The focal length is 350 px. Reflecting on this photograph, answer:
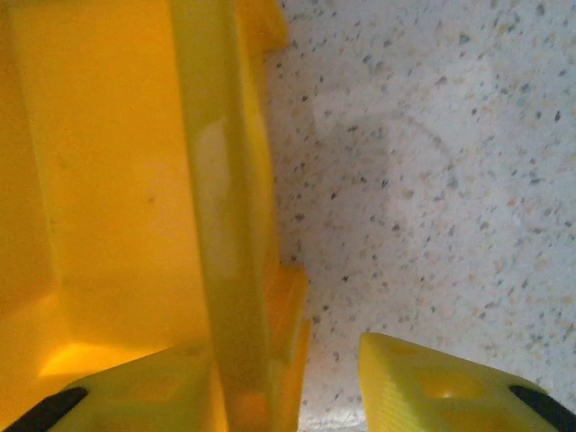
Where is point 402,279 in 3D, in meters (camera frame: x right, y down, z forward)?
(0.043, 0.023, 0.134)

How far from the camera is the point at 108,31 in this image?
0.13 meters

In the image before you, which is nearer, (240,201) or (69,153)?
(240,201)

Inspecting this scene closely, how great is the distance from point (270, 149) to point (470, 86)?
0.07m

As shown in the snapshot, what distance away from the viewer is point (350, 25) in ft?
0.40

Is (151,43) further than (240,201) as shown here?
Yes

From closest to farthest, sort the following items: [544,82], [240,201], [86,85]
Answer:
[240,201] < [544,82] < [86,85]

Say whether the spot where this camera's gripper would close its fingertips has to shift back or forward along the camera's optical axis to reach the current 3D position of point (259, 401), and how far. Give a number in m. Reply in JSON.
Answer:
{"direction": "back", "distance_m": 0.028}

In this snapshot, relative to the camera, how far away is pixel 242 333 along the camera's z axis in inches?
2.51

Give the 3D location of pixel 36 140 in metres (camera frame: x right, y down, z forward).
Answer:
(-0.104, -0.033, 0.144)

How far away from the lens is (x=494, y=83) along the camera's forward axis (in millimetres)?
118

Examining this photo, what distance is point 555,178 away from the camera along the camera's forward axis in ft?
0.39

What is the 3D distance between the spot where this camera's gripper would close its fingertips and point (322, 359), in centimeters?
5.8

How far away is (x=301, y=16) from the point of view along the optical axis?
0.405 ft

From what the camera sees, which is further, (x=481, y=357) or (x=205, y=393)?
(x=481, y=357)

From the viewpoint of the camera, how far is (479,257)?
0.13 metres

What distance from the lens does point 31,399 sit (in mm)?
134

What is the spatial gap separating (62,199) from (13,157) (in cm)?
2.3

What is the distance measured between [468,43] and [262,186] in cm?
8.4

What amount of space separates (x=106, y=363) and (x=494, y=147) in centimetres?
17.4

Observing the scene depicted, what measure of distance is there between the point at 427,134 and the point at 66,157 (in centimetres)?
14.2

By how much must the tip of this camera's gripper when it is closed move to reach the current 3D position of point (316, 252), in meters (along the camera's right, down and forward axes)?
(0.009, -0.022, 0.044)

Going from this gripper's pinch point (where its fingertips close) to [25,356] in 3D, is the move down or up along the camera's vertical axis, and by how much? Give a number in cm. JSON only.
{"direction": "down", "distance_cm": 1.9}

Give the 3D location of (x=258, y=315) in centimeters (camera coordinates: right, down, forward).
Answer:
(-0.5, 1.7, 6.1)

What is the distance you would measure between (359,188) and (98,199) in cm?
10.6

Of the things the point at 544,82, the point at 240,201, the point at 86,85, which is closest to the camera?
the point at 240,201

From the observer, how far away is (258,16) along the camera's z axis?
3.65 inches
